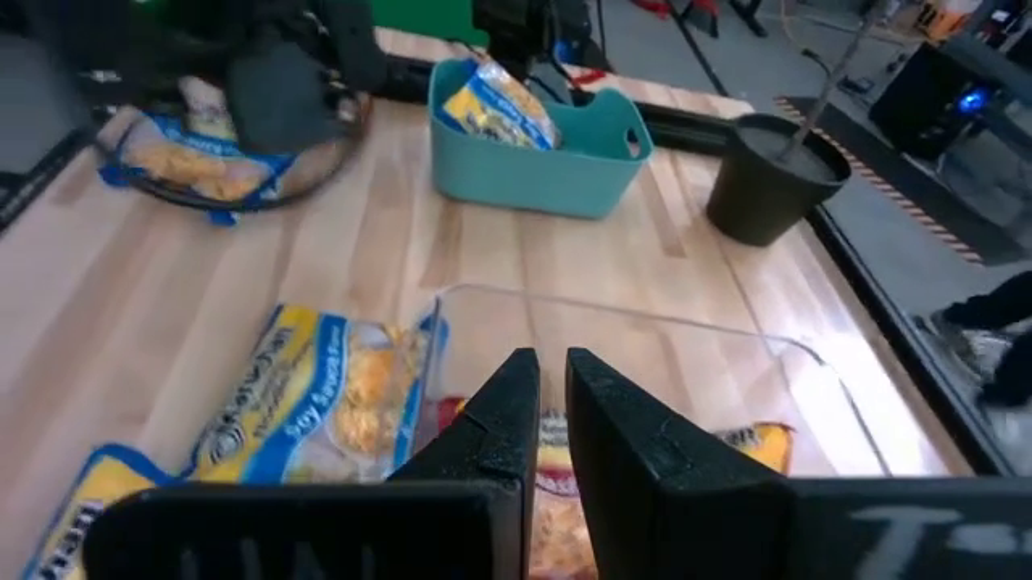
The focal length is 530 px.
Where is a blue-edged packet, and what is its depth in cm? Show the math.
Position in the image: (166, 153)
Opposite edges: (115, 147), (286, 172)
Apparent size = √((286 − 115)² + (172 − 147)²) = 173 px
Real size ≈ 12.8 cm
Depth = focal length × real size ÷ apparent size = 530 × 12.8 ÷ 173 = 39.2 cm
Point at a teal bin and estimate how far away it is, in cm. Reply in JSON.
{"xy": [571, 179], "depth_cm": 46.4}
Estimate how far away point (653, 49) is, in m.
3.061
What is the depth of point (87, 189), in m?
0.401
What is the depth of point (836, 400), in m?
0.424
